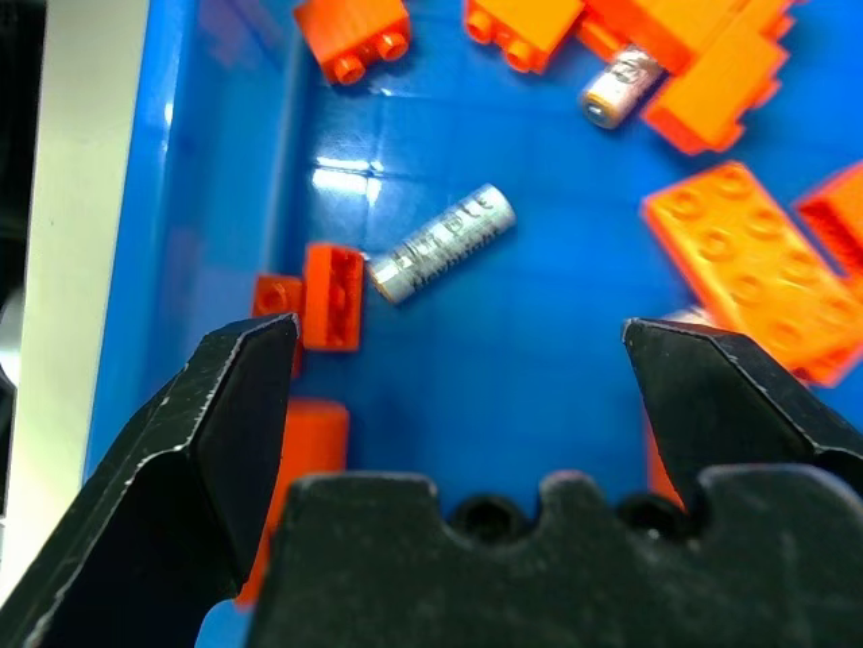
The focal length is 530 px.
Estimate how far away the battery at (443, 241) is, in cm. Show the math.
True size ≈ 4.2 cm
Edges: (377, 287), (506, 199)
Apparent size = sqrt((506 - 377)^2 + (287 - 199)^2) = 156 px
Depth = focal length * true size / apparent size = 530 * 4.2 / 156 = 14.3 cm
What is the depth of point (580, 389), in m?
0.152
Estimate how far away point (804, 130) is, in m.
0.154
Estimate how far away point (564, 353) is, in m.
0.153
